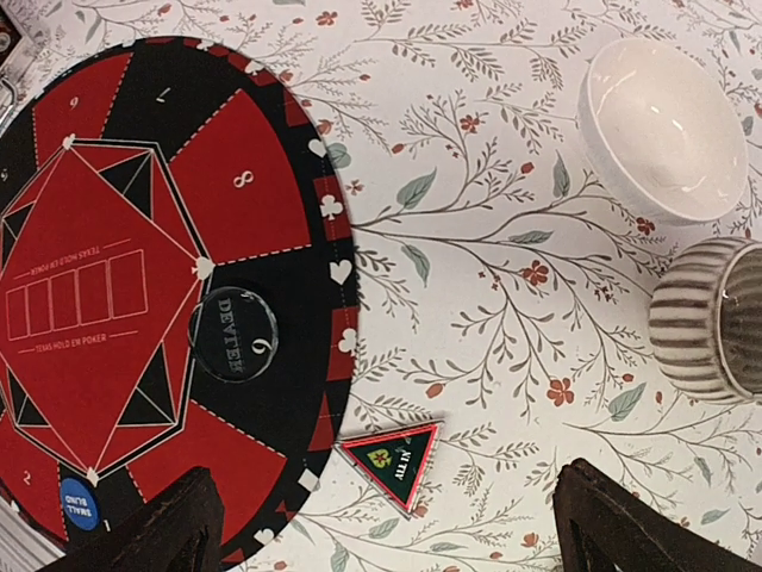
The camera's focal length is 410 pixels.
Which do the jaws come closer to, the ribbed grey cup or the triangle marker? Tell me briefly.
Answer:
The triangle marker is the nearer one.
